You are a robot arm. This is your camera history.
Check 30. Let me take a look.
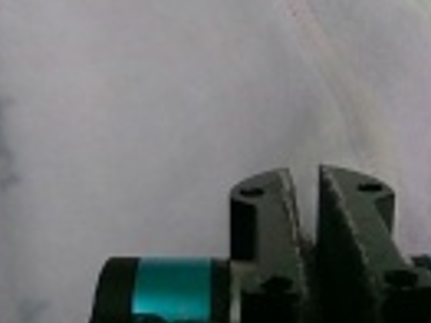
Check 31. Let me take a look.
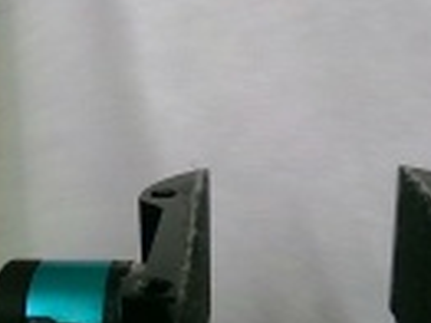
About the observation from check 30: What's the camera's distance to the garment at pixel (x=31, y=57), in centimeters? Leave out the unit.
19.9
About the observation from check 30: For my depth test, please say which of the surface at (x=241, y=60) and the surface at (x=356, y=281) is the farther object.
surface at (x=241, y=60)
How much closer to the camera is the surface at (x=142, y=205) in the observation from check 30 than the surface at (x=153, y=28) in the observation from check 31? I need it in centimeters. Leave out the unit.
2.7
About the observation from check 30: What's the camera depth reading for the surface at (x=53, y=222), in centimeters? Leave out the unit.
17.0
